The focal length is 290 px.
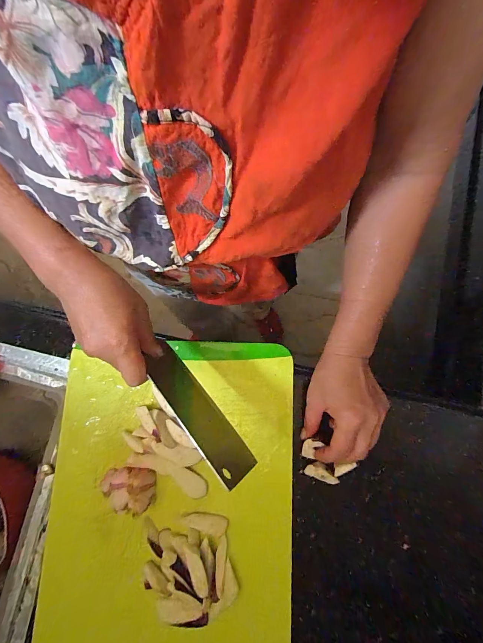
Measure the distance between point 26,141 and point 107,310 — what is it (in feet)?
0.413

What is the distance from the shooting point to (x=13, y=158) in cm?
20.4

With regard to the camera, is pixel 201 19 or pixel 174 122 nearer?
pixel 201 19

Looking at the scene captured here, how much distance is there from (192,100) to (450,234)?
39.7 cm

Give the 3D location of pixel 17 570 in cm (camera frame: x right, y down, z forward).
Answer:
(-28.7, 31.8, 37.1)

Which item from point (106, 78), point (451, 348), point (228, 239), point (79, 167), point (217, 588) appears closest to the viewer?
point (106, 78)

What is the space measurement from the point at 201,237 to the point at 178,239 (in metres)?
0.019

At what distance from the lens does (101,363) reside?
383 mm

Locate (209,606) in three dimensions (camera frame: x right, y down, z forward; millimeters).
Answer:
(-35, 308, 314)

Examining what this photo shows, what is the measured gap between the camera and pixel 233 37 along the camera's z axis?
5.43 inches

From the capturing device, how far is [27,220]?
247 mm

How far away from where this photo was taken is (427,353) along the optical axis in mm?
428

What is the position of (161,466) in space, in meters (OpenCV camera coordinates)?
(-0.093, 0.168, 0.336)

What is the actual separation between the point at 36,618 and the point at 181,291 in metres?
0.437

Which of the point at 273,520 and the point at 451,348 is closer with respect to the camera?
the point at 273,520

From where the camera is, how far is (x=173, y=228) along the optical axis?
0.231 metres

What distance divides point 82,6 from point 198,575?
447mm

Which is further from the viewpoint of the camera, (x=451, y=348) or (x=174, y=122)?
(x=451, y=348)

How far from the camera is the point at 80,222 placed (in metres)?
0.228

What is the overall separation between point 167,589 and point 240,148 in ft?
1.398

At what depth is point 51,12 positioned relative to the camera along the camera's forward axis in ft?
0.422

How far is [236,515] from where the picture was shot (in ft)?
1.114

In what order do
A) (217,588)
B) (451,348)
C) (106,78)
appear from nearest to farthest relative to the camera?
(106,78)
(217,588)
(451,348)
